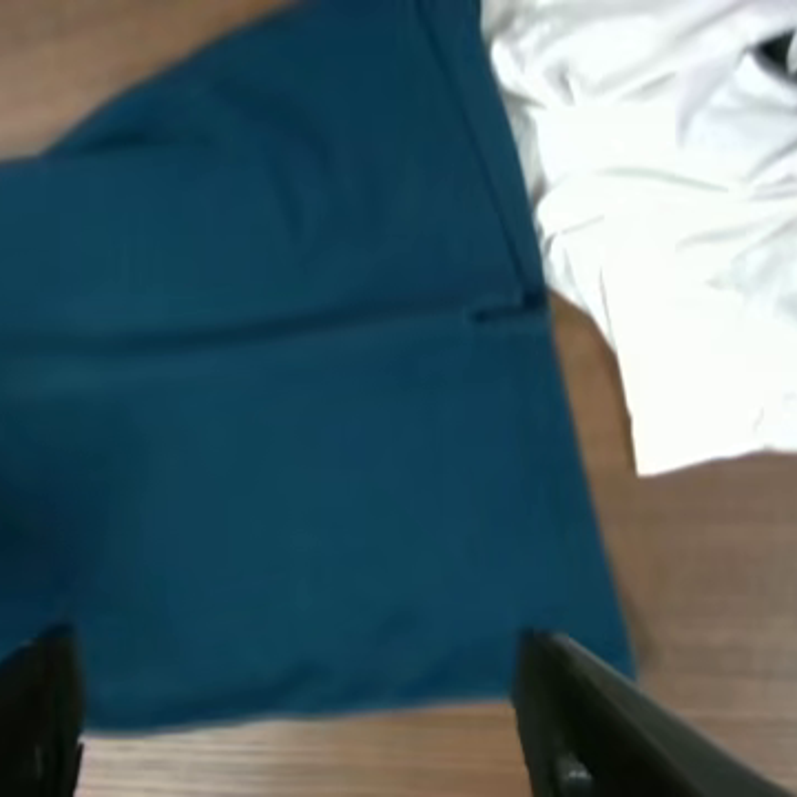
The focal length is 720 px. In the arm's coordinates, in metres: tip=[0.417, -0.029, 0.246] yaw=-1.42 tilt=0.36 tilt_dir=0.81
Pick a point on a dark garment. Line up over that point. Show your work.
Dark garment: pixel (116, 388)
Going straight down, the gripper lands at: (437, 392)
Offset right in the picture: about -0.170 m
Offset up in the picture: about -0.005 m
Picture right, in the arm's axes = (cos(yaw), sin(yaw)) = (cos(-1.42), sin(-1.42)) = (0.150, -0.989)
Picture up, in the arm's axes = (-sin(yaw), cos(yaw)) = (0.989, 0.150)
Move = offset right * picture right + offset up * picture up = -0.170 * (0.150, -0.989) + (-0.005) * (0.989, 0.150) = (-0.030, 0.167) m
New position = tip + move = (0.417, -0.029) + (-0.030, 0.167) = (0.387, 0.138) m
Length of the move = sqrt((-0.030)^2 + 0.167^2) = 0.170 m
Lined up before moving (within 0.02 m)? 0.170 >= 0.02, so no
